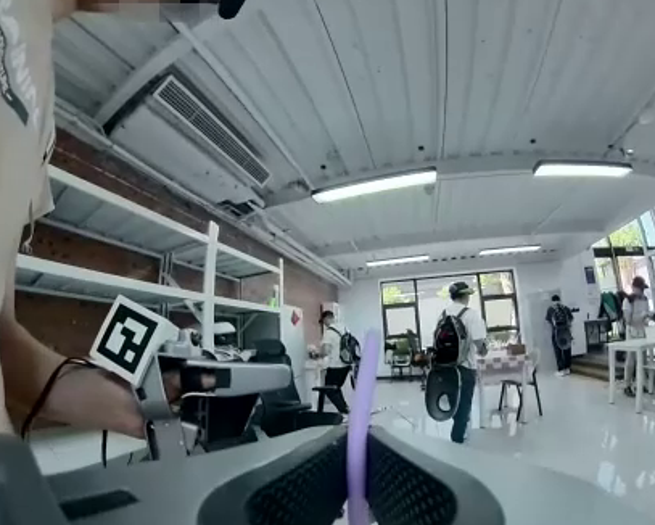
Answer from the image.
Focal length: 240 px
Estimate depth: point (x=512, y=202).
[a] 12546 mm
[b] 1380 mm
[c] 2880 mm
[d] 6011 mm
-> c
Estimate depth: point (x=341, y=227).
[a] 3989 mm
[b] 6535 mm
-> a
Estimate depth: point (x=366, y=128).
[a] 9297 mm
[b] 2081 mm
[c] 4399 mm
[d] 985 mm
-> b
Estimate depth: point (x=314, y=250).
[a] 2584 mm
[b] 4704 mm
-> b
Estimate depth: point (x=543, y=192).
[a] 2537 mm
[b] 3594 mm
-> a
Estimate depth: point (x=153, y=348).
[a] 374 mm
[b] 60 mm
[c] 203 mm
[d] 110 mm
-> c
